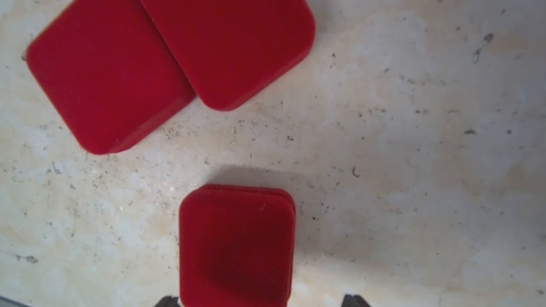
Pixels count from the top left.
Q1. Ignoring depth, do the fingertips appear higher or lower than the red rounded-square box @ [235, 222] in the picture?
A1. lower

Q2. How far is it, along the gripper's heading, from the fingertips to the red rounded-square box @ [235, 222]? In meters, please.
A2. 0.02

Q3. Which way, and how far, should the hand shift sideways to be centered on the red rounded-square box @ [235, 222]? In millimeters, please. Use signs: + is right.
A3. -12

